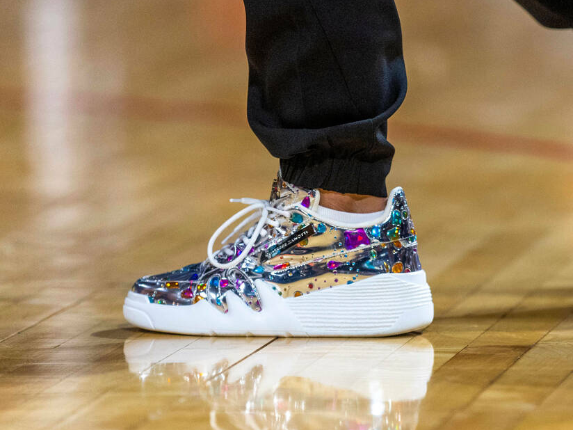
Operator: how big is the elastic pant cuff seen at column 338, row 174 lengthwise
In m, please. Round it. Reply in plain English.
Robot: 0.1m or so.
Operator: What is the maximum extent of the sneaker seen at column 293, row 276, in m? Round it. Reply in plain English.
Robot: Best guess, 0.3m.
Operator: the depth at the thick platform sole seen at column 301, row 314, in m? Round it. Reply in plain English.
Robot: About 1.5m from the camera.
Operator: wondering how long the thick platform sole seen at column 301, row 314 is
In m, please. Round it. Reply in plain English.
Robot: Around 0.3m long.
